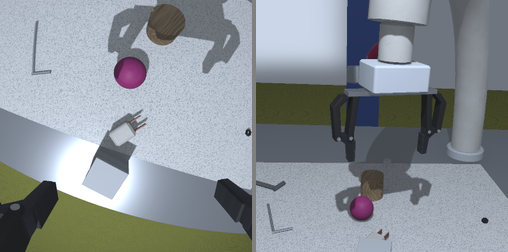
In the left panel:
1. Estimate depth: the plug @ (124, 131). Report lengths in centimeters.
21.9 centimeters
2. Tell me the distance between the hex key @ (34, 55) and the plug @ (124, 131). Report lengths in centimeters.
17.2 centimeters
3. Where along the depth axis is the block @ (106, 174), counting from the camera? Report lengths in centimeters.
20.4 centimeters
